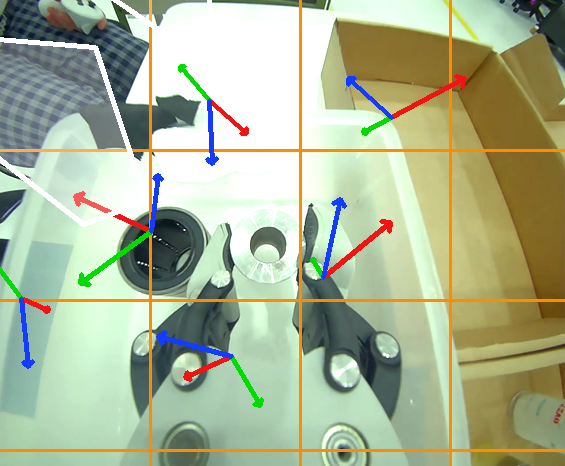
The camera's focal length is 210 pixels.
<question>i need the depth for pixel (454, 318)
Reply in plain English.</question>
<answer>Close to 17.7 centimeters.</answer>
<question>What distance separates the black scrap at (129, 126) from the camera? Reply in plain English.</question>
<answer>Estimated at 11.7 centimeters.</answer>
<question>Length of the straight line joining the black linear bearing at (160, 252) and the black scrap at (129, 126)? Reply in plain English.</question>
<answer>Around 8.1 centimeters.</answer>
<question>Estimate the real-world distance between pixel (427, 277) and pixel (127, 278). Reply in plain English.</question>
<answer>They're about 14.9 centimeters apart.</answer>
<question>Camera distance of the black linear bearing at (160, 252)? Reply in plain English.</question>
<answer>It's about 14.7 centimeters away.</answer>
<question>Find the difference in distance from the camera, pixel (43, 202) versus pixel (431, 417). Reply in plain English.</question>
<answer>My estimate is 2.1 centimeters.</answer>
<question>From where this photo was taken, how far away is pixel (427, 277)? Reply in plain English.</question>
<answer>Somewhere near 9.1 centimeters.</answer>
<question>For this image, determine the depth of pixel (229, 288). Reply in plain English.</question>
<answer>It's roughly 8.5 centimeters from the lens.</answer>
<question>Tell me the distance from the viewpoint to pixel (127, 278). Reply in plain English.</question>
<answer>I'd say 11.2 centimeters.</answer>
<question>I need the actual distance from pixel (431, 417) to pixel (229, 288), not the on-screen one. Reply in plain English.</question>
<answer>Somewhere around 10.2 centimeters.</answer>
